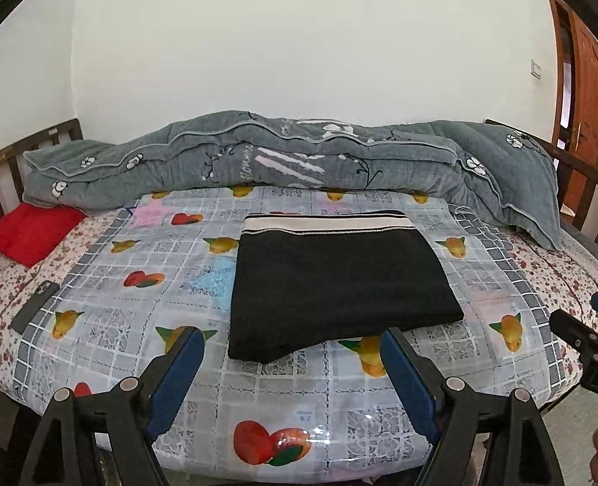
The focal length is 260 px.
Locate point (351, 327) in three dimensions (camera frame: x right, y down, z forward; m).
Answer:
(0.065, 0.102, 0.304)

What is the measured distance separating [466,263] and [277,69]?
0.81 m

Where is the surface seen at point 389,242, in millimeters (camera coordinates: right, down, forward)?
(155, -2, 430)

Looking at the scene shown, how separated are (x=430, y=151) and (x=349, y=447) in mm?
684

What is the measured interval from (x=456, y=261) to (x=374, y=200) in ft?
0.95

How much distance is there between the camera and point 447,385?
0.219ft

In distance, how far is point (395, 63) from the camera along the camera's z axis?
0.72 meters

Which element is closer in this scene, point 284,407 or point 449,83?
point 284,407

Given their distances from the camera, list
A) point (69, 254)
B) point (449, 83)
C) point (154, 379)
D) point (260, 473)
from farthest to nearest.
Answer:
1. point (449, 83)
2. point (69, 254)
3. point (260, 473)
4. point (154, 379)

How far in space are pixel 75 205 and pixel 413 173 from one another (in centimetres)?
102.0

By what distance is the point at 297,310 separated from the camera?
31.9cm

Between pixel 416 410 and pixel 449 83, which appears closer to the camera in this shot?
pixel 416 410

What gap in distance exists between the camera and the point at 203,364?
0.914 feet

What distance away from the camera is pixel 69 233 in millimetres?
555

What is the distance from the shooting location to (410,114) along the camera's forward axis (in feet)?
2.71

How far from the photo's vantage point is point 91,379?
0.784 ft

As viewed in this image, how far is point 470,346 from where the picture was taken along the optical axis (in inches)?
11.42

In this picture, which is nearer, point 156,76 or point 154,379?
point 154,379

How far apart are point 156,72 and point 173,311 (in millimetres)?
931

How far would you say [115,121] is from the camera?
2.735 ft

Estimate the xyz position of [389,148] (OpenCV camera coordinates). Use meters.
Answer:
(0.237, -0.252, 0.631)

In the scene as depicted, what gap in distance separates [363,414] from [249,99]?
945mm

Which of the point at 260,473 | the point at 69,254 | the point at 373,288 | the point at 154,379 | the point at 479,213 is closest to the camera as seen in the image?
the point at 154,379
